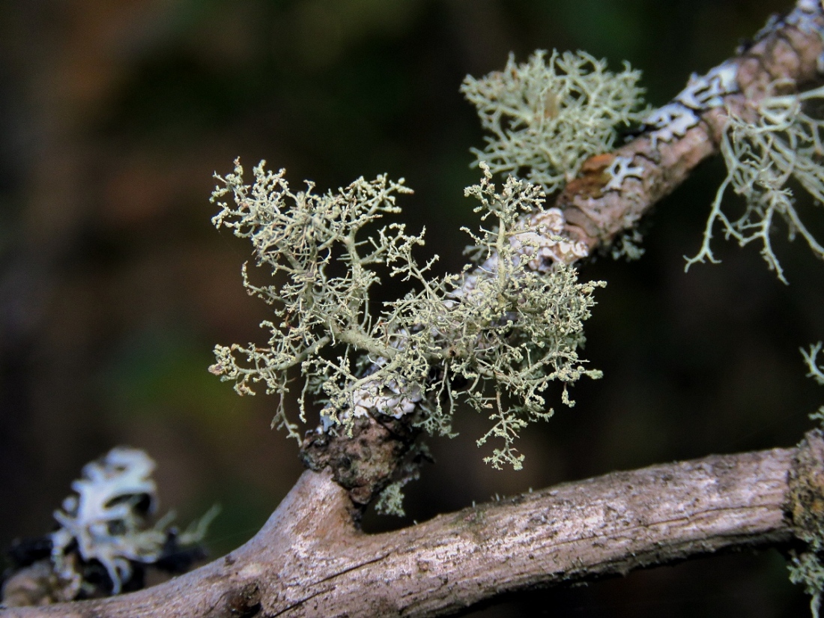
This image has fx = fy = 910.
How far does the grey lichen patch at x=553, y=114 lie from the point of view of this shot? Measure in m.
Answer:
0.111m
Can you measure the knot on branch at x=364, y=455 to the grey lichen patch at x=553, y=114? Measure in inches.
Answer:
1.9in
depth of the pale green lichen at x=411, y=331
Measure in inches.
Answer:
3.6in
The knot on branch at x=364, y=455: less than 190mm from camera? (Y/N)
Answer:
Y
